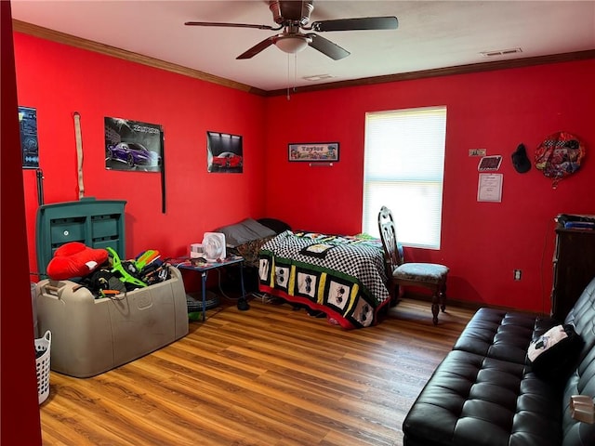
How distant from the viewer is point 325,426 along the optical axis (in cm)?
239

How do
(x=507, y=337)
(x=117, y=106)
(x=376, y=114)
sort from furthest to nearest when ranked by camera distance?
(x=376, y=114) → (x=117, y=106) → (x=507, y=337)

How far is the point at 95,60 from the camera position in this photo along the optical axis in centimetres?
363

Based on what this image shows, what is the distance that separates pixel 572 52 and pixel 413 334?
293 cm

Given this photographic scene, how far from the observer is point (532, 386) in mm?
2039

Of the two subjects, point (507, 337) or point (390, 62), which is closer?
point (507, 337)

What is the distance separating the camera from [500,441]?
1.60 m

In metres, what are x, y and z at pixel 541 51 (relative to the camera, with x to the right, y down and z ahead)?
(2.20, -1.54, 3.73)

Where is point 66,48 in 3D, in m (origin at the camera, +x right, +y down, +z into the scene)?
(-1.91, -1.44, 3.42)

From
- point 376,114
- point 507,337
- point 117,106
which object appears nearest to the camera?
point 507,337

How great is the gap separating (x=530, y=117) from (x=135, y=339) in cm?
409

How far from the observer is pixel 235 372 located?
305 cm

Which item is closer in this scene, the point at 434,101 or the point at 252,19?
the point at 252,19

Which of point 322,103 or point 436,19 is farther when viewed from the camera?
point 322,103

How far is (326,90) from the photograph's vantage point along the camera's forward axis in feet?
17.0

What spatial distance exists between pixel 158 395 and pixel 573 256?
10.6ft

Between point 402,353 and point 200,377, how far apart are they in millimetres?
1605

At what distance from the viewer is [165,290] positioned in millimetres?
3420

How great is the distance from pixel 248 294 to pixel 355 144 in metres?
2.21

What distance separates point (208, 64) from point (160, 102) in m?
0.63

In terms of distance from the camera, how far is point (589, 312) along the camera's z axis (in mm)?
2332

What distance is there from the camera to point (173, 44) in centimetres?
360

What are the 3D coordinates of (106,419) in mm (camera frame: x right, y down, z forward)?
(-1120, 1153, 2432)
